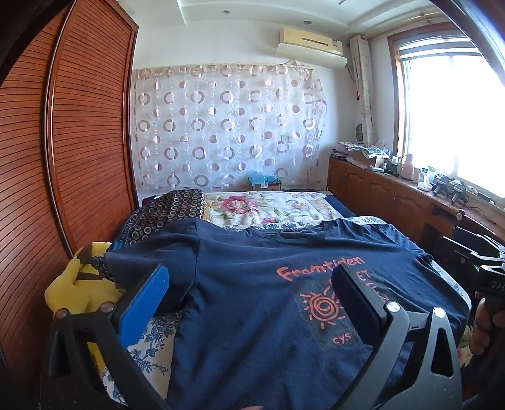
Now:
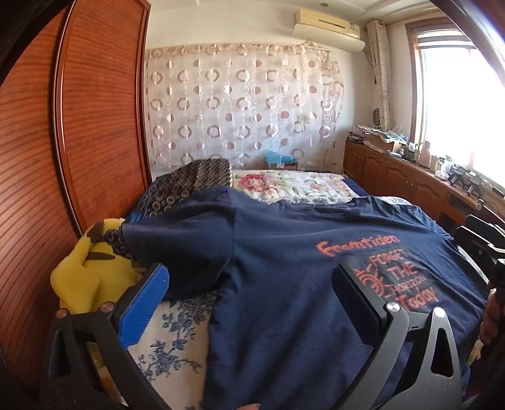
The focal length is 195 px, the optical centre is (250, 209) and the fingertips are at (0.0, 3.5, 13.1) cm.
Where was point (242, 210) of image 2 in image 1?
[207, 240]
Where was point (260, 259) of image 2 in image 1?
[220, 284]
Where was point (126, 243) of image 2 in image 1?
[109, 269]
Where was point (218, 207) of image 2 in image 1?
[186, 238]
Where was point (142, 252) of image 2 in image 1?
[122, 277]
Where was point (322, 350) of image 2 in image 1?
[269, 364]
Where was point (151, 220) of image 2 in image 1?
[130, 249]
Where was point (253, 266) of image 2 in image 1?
[214, 290]
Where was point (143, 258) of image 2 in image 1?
[123, 281]
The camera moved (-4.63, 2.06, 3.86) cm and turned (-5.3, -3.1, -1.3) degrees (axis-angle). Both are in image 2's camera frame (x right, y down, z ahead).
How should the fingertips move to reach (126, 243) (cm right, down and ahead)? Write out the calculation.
In image 1: (109, 269)
Lens distortion: too large to triangulate
Depth by eye ≈ 21.4 cm
Right of the camera ≈ -16.2 cm
Down from the camera ≈ 4.5 cm
Offset = (right, down, depth) − fingertips = (-16.2, 4.5, 21.4) − (0.0, 3.5, 13.1) = (-16.2, 1.0, 8.3) cm
If I closed now, would that point be between the fingertips? no
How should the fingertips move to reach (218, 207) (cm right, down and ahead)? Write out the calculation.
In image 1: (186, 238)
Lens distortion: too large to triangulate
Depth by eye ≈ 29.1 cm
Right of the camera = (x − centre x) × depth / focal length = (218 − 250) × 29.1 / 195 = -4.8 cm
Down from the camera = (y − centre y) × depth / focal length = (207 − 209) × 29.1 / 195 = -0.3 cm
Offset = (right, down, depth) − fingertips = (-4.8, -0.3, 29.1) − (0.0, 3.5, 13.1) = (-4.8, -3.8, 16.0) cm
If I closed now, would that point be between the fingertips? no
